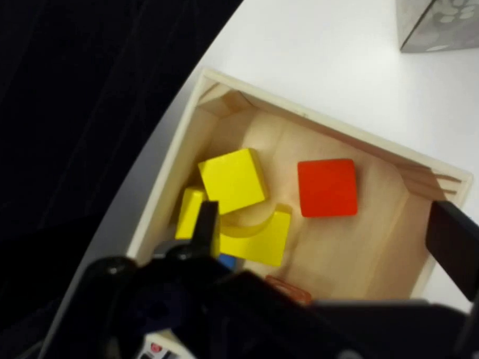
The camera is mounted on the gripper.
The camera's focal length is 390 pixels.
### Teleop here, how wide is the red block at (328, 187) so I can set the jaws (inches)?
Roughly 1.1 inches.

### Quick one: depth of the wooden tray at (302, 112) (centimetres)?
16.9 centimetres.

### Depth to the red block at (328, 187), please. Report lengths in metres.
Somewhere near 0.199 metres.

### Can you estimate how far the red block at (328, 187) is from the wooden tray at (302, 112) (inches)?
They're about 1.9 inches apart.

